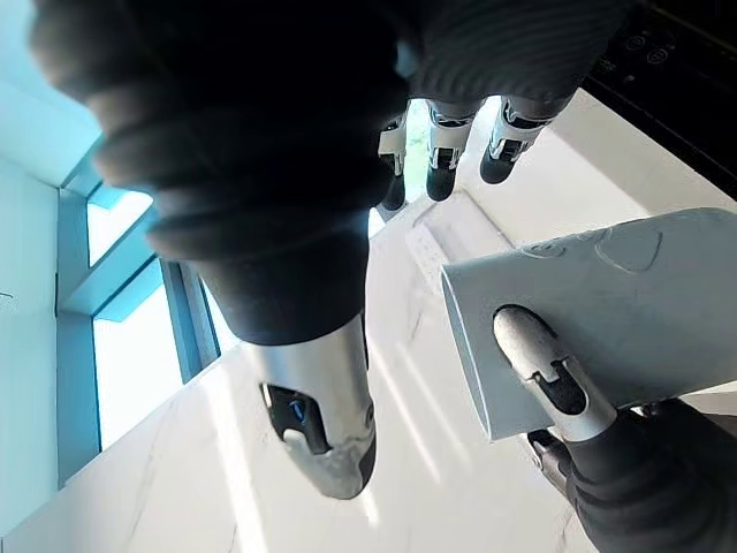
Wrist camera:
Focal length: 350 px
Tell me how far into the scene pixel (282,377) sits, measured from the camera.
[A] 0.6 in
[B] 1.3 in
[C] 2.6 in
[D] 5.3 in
[C]
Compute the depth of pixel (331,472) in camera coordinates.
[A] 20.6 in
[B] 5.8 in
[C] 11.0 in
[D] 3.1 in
[D]
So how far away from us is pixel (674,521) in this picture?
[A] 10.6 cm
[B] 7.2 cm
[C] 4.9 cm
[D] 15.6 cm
[A]
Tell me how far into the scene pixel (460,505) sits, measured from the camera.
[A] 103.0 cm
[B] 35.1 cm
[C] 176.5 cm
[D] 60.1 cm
[D]
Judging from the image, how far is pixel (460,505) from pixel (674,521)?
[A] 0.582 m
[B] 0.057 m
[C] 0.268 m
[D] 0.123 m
[A]
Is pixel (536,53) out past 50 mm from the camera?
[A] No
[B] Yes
[B]
